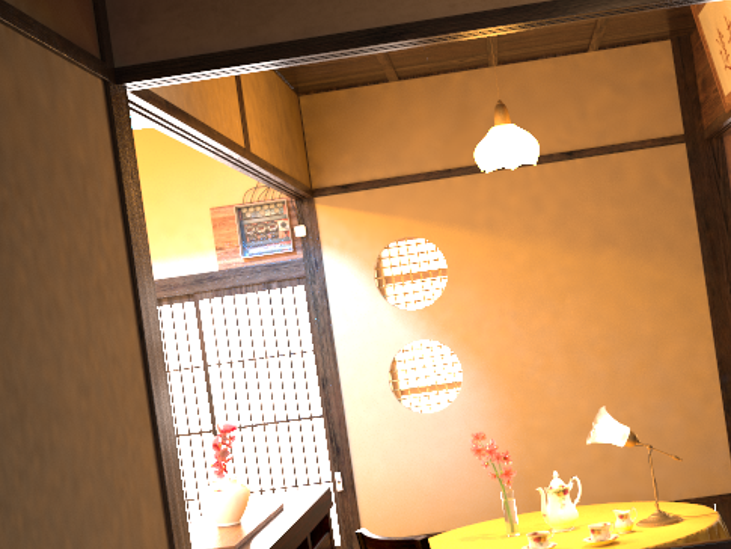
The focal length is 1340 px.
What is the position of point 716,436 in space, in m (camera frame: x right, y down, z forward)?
(1.99, 0.92, 7.45)

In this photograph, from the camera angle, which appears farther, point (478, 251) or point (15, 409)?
point (478, 251)

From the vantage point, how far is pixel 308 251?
7.72 m

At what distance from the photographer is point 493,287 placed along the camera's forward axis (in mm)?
7609

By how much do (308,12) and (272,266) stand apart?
4003mm

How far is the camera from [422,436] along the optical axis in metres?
7.63

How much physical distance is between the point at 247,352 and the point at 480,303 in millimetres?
2544

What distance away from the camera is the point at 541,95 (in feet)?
25.0

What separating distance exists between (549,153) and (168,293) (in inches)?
92.1

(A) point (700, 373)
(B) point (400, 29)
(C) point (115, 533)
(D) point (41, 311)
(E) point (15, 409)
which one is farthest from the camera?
(A) point (700, 373)

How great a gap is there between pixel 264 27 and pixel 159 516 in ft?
4.58

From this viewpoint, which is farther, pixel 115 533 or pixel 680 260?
pixel 680 260

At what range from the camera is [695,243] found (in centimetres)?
749

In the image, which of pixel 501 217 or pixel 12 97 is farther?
pixel 501 217

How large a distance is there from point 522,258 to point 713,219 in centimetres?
110

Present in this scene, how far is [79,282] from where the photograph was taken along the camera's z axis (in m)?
3.30

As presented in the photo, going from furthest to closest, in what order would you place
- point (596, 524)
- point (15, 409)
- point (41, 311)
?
1. point (596, 524)
2. point (41, 311)
3. point (15, 409)

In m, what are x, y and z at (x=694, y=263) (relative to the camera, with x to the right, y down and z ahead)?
(1.86, -0.06, 7.49)

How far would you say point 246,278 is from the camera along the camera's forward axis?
7751mm

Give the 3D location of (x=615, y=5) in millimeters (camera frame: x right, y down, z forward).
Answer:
(699, -750, 3716)

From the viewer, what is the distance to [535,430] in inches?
298

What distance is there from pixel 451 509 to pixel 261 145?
2561mm

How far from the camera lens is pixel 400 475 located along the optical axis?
764cm
